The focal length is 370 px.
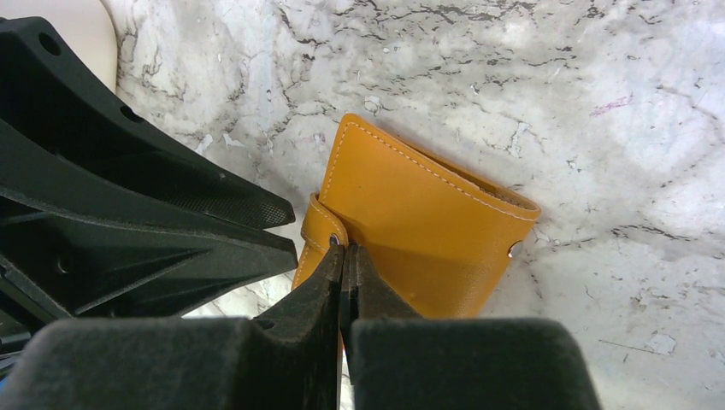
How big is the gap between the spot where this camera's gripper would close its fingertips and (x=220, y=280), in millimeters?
56

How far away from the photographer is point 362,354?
0.031 m

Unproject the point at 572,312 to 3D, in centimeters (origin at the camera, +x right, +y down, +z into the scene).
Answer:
(7.3, 3.7, 13.0)

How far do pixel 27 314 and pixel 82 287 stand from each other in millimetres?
19

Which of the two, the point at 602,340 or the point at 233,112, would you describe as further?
the point at 233,112

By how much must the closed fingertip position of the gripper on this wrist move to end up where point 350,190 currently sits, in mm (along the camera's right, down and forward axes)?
(1, -25, -2)

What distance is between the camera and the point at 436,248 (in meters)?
0.133

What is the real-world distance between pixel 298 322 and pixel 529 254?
93mm

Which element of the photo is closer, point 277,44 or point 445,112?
point 445,112

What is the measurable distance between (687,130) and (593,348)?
0.253 ft

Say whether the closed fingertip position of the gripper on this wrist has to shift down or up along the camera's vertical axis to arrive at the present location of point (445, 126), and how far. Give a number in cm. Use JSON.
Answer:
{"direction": "up", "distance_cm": 4.8}

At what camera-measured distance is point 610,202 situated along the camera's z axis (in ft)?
0.374

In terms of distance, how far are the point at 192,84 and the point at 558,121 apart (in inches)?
7.68

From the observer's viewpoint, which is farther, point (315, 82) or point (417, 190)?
point (315, 82)

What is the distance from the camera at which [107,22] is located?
0.790ft

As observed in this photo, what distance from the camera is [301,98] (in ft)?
0.564

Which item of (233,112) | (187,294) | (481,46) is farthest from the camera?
(233,112)

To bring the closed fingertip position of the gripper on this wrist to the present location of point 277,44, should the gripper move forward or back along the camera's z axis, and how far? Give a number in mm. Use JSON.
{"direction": "forward", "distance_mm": 22}

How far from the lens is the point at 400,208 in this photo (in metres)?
0.137

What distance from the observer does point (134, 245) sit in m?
0.132

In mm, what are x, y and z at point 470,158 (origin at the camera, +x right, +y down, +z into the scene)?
(38, -18, 135)

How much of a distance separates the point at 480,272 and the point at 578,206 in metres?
0.038

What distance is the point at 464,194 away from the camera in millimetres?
122

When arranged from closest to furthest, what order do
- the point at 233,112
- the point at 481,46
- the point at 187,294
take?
the point at 481,46, the point at 187,294, the point at 233,112

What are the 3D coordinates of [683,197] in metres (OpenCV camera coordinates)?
(0.090, -0.003, 0.104)

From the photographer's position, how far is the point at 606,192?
11.4 cm

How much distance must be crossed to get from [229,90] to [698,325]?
0.218 meters
